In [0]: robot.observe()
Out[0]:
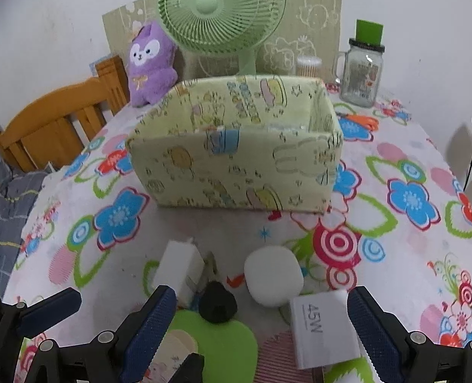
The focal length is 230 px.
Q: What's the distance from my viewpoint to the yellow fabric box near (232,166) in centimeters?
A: Roughly 20.1 centimetres.
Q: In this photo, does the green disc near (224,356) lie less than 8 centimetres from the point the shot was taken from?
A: no
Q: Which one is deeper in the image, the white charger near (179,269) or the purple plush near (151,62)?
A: My answer is the purple plush.
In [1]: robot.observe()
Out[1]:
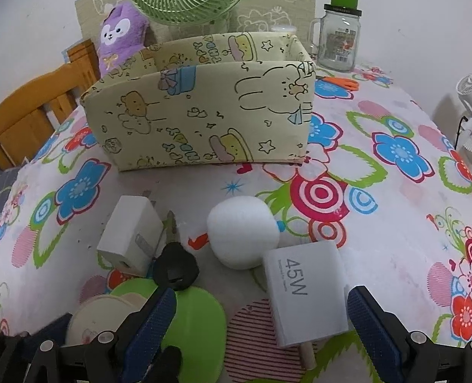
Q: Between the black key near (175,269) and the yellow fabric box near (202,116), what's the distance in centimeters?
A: Looks like 11.3 centimetres.
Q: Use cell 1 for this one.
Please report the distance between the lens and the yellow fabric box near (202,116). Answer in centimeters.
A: The depth is 17.4 centimetres.
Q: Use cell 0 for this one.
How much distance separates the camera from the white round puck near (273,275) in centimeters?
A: It's about 17.7 centimetres away.
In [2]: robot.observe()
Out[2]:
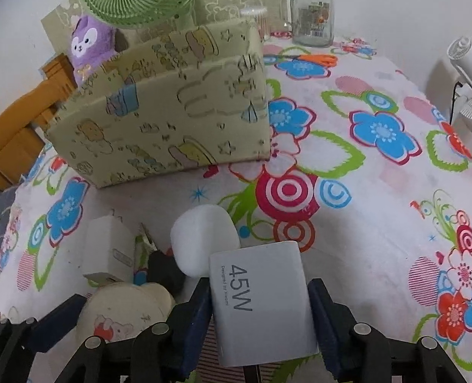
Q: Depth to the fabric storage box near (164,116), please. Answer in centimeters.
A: I'd estimate 15.8 centimetres.
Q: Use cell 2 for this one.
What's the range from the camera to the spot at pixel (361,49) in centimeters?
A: Its depth is about 34.3 centimetres.
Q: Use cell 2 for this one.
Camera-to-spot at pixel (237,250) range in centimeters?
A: Its depth is about 10.9 centimetres.
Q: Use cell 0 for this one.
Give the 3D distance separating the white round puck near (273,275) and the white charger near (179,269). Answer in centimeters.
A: Roughly 7.6 centimetres in a straight line.
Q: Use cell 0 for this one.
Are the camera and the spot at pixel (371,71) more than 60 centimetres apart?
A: no
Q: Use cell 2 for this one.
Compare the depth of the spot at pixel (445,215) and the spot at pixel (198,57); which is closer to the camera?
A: Going with the spot at pixel (445,215).
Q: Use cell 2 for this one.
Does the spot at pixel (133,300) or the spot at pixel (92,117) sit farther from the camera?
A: The spot at pixel (92,117) lies farther out.
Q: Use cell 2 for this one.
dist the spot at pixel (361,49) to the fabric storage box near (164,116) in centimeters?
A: Just about 40.5 centimetres.
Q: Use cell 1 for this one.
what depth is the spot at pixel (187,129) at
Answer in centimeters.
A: Depth: 18.5 centimetres.
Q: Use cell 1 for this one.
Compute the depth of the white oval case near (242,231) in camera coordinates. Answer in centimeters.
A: Depth: 15.0 centimetres.
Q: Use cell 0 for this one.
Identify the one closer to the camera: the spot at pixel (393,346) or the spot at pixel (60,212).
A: That would be the spot at pixel (393,346).
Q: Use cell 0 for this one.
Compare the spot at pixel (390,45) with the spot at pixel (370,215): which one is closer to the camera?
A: Pretty sure it's the spot at pixel (370,215).
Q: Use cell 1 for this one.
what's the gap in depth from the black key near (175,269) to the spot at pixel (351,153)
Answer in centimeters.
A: Looks like 7.3 centimetres.
